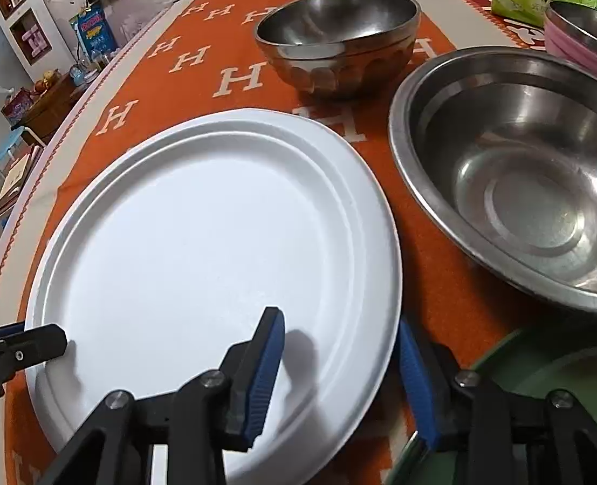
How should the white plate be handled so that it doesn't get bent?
Hold it lightly by the rim and keep it level, without squeezing hard.
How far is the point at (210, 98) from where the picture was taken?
25.4 cm
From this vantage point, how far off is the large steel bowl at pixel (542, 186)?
13.5 cm
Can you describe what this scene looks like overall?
A gripper with black and blue fingers is at a table covered by an orange cloth with a repeated white letter pattern. Several pieces of tableware are set out on the cloth, and one of them is between the gripper's fingers. Assorted household items and shelves are visible in the background.
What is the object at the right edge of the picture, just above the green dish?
It is a shiny, round metal bowl with a wide rim.
